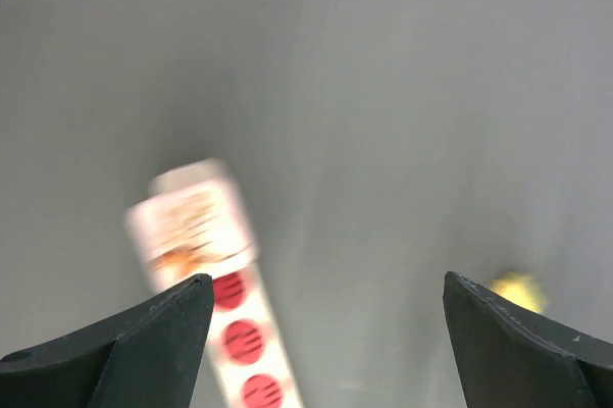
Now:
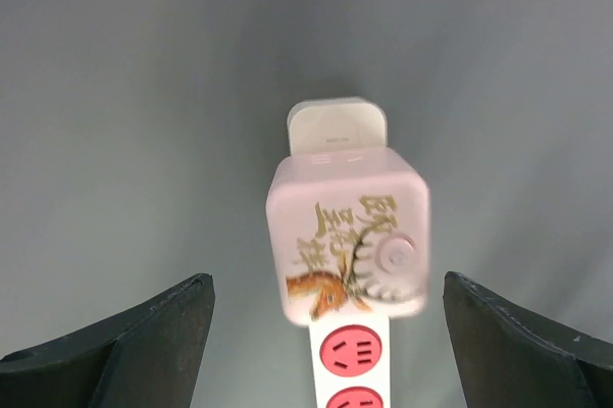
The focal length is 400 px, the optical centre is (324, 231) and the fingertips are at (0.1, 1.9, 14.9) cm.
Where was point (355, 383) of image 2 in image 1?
[254, 370]
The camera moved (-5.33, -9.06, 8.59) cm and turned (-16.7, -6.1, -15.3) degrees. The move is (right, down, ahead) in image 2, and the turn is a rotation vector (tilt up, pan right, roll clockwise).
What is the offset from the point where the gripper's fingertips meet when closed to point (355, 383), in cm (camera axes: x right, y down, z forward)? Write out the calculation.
Same point in image 1: (254, 370)
Lens distortion: small
With the camera's turn undone = (254, 370) rotated by (16.7, 6.1, 15.3) degrees = (282, 232)
Disparity in y = 232 - 383 = -151 px
Pixels from centre = 232 - 231 = 1 px
Depth = (focal length × move down - pixels from centre × move ahead) / disparity = (400 × (-9.06) - 1 × 8.59) / (-151) = (-3624 - 8.59) / (-151) = -3632.59 / (-151) = 24.1 cm
Right of the camera = (x - centre x) × depth / focal length = (355 - 324) × 24.1 / 400 = 1.9 cm
Down from the camera = (y - centre y) × depth / focal length = (383 - 231) × 24.1 / 400 = 9.2 cm
From the fingertips = (right, down, depth) - fingertips = (1.9, 9.2, 24.1) - (0.1, 1.9, 14.9) = (1.8, 7.3, 9.2) cm
Would the fingertips close on that exact spot? no
